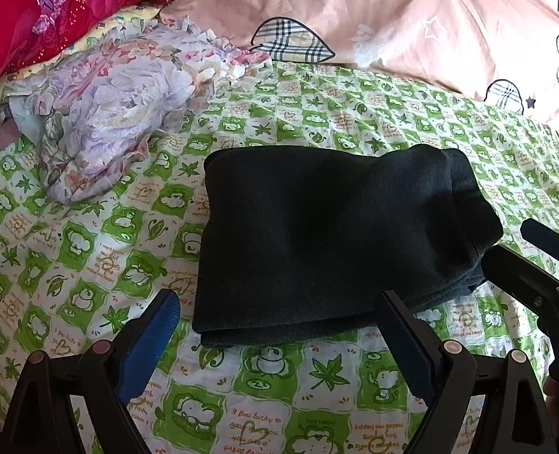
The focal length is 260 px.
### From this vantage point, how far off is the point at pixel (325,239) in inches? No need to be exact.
6 in

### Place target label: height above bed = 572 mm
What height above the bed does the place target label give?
The label gives a height of 572 mm above the bed.

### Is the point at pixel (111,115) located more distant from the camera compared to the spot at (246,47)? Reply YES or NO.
NO

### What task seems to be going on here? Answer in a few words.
Folding clothes

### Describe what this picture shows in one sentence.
A folded dark garment lies on a green-and-white patterned sheet, with black gripper fingers in the foreground and other fabrics along the back.

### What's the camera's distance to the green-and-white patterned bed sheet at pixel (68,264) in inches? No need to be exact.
7 in

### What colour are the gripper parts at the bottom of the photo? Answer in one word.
Black

